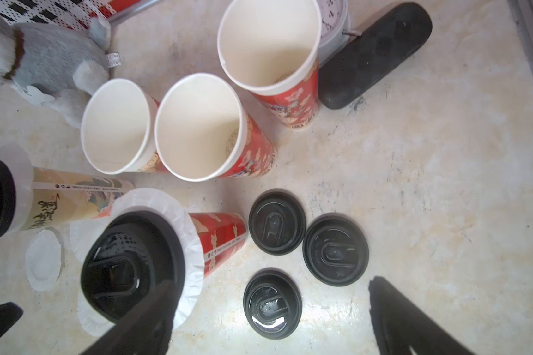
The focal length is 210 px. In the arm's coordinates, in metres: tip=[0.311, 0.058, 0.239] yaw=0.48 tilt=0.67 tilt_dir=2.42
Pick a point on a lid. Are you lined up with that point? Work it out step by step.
Lid: at (335, 246)
Where the gripper would land if it went straight down: (313, 240)
Error right in the picture ≈ 0.028 m
Error up in the picture ≈ -0.007 m
Picture right, in the arm's axes = (cos(yaw), sin(yaw)) = (cos(0.48), sin(0.48)) = (0.887, 0.462)
Picture up, in the arm's axes = (-sin(yaw), cos(yaw)) = (-0.462, 0.887)
Move = error right · picture right + error up · picture up = 0.028 · (0.887, 0.462) + (-0.007) · (-0.462, 0.887) = (0.028, 0.007) m
Goal = tip + move = (0.311, 0.058) + (0.028, 0.007) = (0.339, 0.065) m
Distance to move = √(0.028² + 0.007²) = 0.029 m
Lined up (within 0.02 m)? 0.029 ≥ 0.02, so no
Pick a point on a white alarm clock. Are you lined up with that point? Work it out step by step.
White alarm clock: at (336, 24)
Where the gripper would land if it went straight down: (313, 240)
Error right in the picture ≈ 0.041 m
Error up in the picture ≈ 0.266 m
Picture right, in the arm's axes = (cos(yaw), sin(yaw)) = (cos(0.48), sin(0.48)) = (0.887, 0.462)
Picture up, in the arm's axes = (-sin(yaw), cos(yaw)) = (-0.462, 0.887)
Move = error right · picture right + error up · picture up = 0.041 · (0.887, 0.462) + 0.266 · (-0.462, 0.887) = (-0.087, 0.255) m
Goal = tip + move = (0.311, 0.058) + (-0.087, 0.255) = (0.224, 0.313) m
Distance to move = √((-0.087)² + 0.255²) = 0.269 m
Lined up (within 0.02 m)? 0.269 ≥ 0.02, so no
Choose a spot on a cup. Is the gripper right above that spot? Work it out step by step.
Cup: at (269, 31)
Where the gripper would land if it went straight down: (313, 240)
Error right in the picture ≈ -0.025 m
Error up in the picture ≈ 0.196 m
Picture right, in the arm's axes = (cos(yaw), sin(yaw)) = (cos(0.48), sin(0.48)) = (0.887, 0.462)
Picture up, in the arm's axes = (-sin(yaw), cos(yaw)) = (-0.462, 0.887)
Move = error right · picture right + error up · picture up = -0.025 · (0.887, 0.462) + 0.196 · (-0.462, 0.887) = (-0.113, 0.162) m
Goal = tip + move = (0.311, 0.058) + (-0.113, 0.162) = (0.198, 0.220) m
Distance to move = √((-0.113)² + 0.162²) = 0.198 m
Lined up (within 0.02 m)? 0.198 ≥ 0.02, so no
